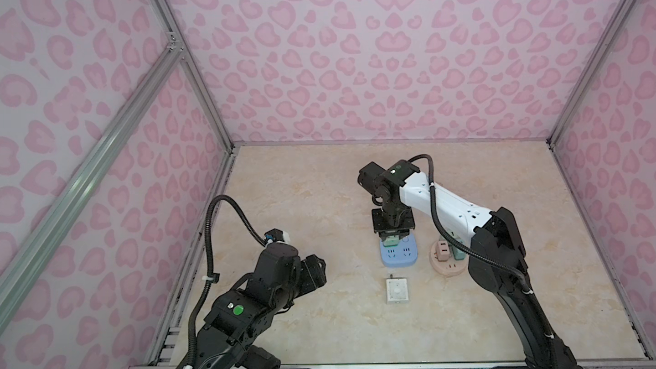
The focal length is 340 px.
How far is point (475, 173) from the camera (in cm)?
114.0
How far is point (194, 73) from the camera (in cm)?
101.8
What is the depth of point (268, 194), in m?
1.10
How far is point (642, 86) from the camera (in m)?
0.87
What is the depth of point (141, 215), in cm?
83.4
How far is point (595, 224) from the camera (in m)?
1.05
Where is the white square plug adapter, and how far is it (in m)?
(396, 289), 0.862 m
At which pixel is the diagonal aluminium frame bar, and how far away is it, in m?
(144, 92), 0.796 m
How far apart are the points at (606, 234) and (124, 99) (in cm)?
132.5
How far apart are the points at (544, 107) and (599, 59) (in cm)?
21.6
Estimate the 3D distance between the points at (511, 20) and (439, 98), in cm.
30.5
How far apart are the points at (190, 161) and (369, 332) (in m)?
0.73
